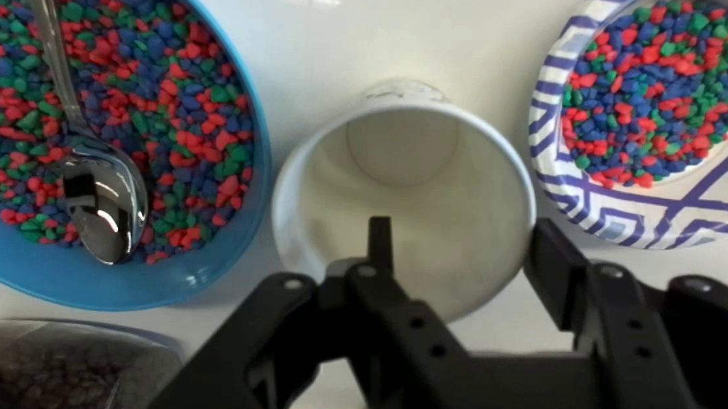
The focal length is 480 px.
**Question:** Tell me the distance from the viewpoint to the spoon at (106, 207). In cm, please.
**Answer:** ~23.7 centimeters

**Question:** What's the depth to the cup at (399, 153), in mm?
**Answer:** ~261 millimeters

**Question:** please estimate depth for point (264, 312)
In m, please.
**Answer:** ~0.110 meters

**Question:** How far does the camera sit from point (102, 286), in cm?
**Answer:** ~25.2 centimeters

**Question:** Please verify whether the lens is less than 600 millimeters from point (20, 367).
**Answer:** Yep

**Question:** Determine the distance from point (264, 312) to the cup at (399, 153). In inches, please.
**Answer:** ~6.5 inches

